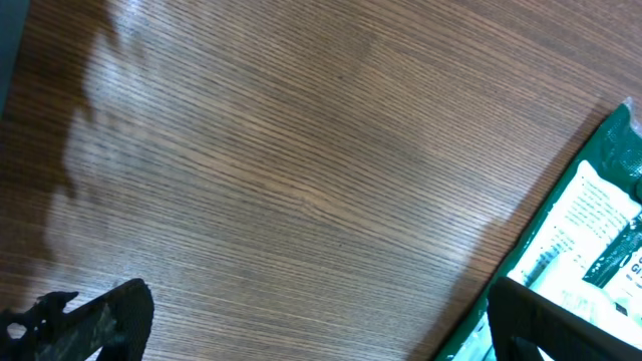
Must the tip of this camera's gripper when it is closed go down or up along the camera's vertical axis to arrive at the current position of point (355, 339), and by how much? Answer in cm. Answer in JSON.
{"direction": "down", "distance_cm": 6.0}

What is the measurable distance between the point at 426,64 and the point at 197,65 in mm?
119

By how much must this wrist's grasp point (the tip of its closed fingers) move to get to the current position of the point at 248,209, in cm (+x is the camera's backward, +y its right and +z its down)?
(-7.4, -3.7, -1.9)

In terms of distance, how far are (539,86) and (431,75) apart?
0.070 m

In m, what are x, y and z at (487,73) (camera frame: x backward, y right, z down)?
(-0.184, 0.094, -0.061)

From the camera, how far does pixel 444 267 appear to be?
197 mm

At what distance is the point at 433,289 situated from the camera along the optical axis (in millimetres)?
198

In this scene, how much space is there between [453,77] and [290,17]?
94 mm

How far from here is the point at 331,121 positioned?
17.1 cm

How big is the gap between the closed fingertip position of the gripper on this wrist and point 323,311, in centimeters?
9.9

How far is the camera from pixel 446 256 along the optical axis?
19.6cm

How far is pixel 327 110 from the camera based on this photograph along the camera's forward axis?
17.0 centimetres

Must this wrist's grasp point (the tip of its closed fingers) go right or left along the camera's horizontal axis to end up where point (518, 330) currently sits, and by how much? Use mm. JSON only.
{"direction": "right", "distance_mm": 48}

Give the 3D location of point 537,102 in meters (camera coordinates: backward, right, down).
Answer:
(-0.193, 0.129, -0.047)

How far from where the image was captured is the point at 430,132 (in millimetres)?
183

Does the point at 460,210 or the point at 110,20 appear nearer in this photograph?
the point at 110,20

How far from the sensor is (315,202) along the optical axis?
175 millimetres

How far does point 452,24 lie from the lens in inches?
6.95

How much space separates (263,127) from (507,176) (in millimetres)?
147

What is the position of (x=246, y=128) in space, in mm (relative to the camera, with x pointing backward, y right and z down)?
(-163, -38, -26)

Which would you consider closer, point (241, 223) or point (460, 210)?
point (241, 223)

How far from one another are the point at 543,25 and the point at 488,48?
3.8 cm

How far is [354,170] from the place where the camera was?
177mm

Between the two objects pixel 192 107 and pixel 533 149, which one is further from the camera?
pixel 533 149
